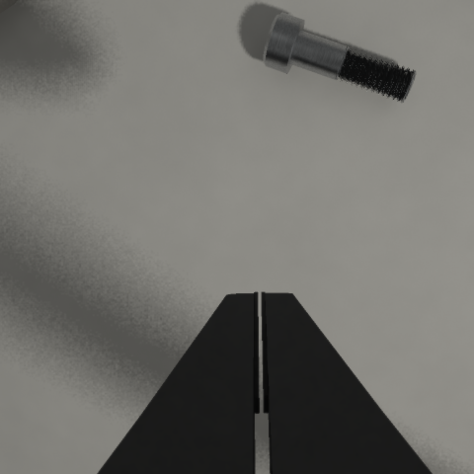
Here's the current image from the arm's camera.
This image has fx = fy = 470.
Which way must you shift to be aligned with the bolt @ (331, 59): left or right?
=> Going by the photo, right.
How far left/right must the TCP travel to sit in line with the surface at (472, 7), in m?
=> Just about 0.100 m right.
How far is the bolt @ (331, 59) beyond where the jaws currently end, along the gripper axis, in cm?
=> Roughly 13.5 cm ahead of the tips.
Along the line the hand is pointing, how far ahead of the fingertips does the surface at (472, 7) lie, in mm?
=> Looks like 149 mm.
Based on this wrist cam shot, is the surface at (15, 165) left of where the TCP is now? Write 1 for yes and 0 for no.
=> 1
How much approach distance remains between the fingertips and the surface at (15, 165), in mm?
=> Roughly 171 mm ahead of the tips.
